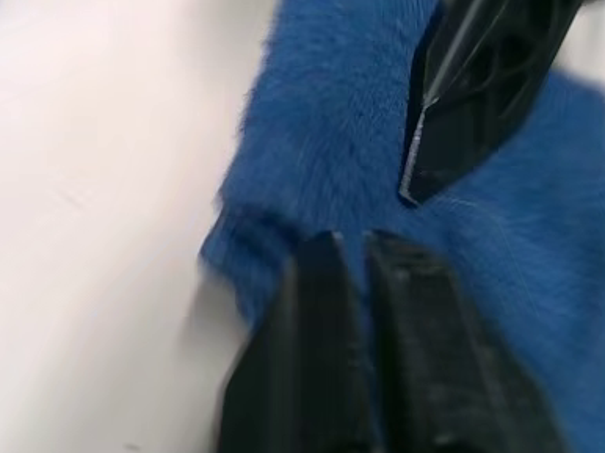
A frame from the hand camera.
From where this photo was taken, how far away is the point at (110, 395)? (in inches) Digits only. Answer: 5.3
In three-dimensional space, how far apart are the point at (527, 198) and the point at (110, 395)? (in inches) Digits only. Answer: 3.9
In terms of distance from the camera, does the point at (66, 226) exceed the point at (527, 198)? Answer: Yep.
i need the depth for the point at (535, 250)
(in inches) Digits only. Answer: 4.9
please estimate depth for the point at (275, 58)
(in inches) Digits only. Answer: 4.9
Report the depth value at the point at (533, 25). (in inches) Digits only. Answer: 5.1
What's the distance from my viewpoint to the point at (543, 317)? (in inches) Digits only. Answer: 4.7
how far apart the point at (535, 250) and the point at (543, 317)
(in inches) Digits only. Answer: 0.6
